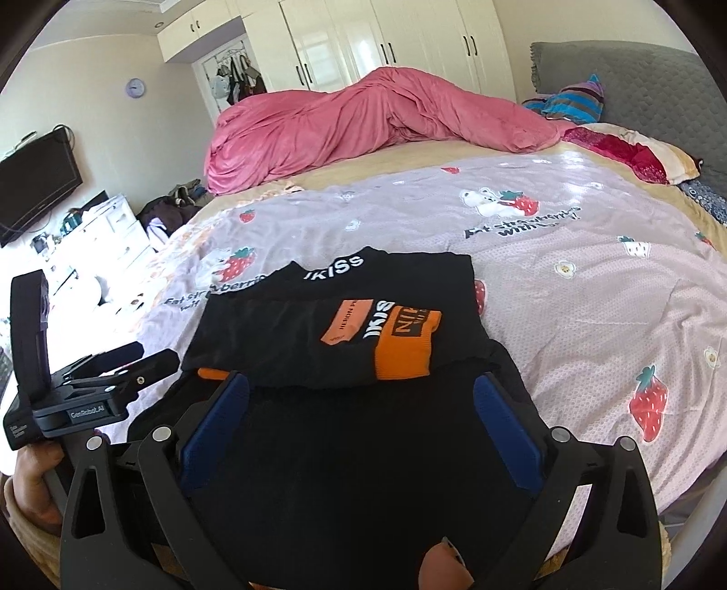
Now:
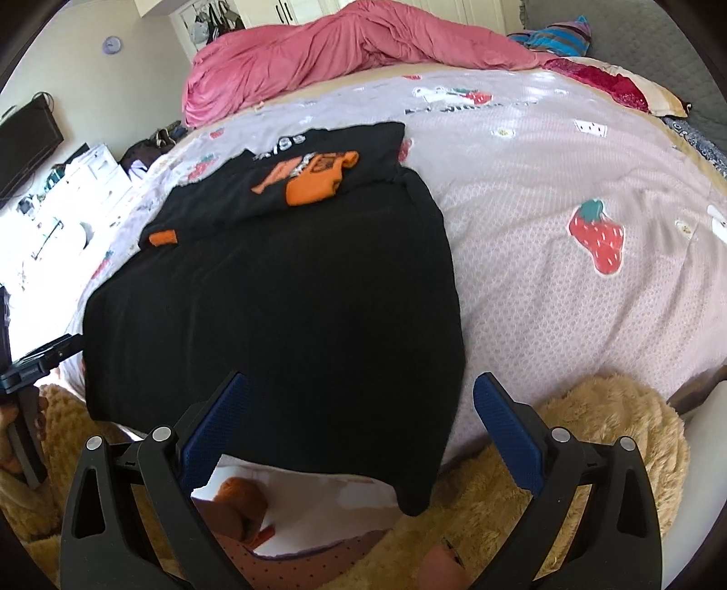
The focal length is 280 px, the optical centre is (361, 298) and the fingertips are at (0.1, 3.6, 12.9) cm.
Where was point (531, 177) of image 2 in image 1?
[598, 338]
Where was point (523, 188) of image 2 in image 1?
[597, 365]
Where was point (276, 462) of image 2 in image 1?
out of view
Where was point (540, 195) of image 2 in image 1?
[610, 371]
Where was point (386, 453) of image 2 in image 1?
out of view
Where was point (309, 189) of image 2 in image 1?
[399, 362]
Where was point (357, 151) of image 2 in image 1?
[440, 310]
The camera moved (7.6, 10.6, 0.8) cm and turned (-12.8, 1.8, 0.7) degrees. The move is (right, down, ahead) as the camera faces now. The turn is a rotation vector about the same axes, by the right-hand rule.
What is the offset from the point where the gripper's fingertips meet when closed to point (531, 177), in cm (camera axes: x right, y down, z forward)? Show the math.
Match in image 1: (598, 338)
Lens distortion: too large to triangulate
Depth by eye ≈ 20.9 cm
Right of the camera ≈ 16.1 cm
Down from the camera ≈ -11.4 cm
From the fingertips = (right, down, depth) − fingertips = (16.1, -11.4, 20.9) − (0.1, 3.6, 12.9) = (16.0, -15.0, 8.0) cm
Would closing now pinch that exact spot? no
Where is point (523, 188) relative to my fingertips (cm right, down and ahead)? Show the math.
Match in image 1: (597, 365)
Lens distortion: too large to triangulate
Depth by eye ≈ 18.8 cm
Right of the camera ≈ 13.3 cm
Down from the camera ≈ -9.0 cm
From the fingertips = (right, down, depth) − fingertips = (13.3, -9.0, 18.8) − (0.1, 3.6, 12.9) = (13.2, -12.6, 5.9) cm
Would closing now pinch that exact spot? no
